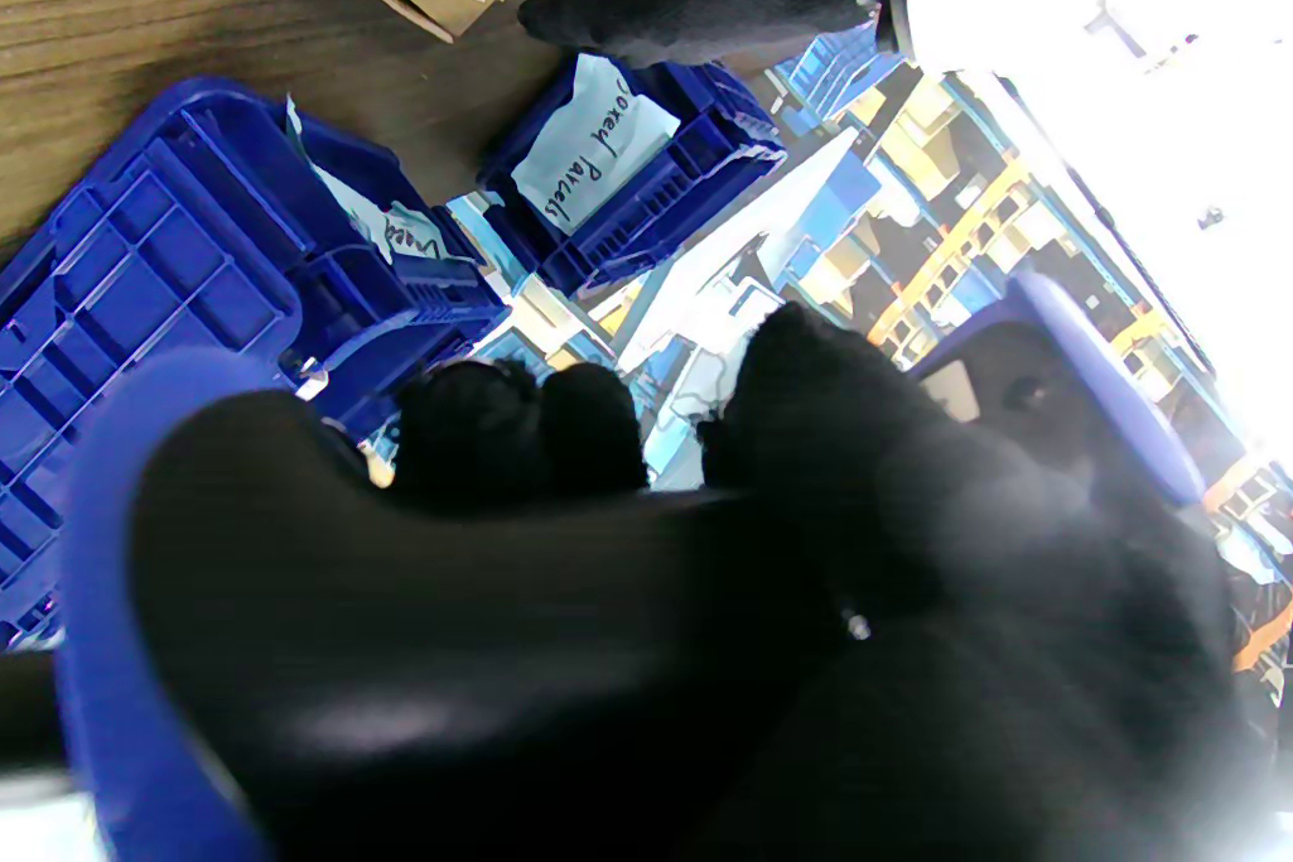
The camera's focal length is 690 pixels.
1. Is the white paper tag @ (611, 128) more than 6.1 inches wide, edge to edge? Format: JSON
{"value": false}
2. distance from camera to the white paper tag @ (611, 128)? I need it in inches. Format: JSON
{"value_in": 21.3}
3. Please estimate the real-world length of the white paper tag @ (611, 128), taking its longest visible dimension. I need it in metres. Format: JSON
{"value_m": 0.121}
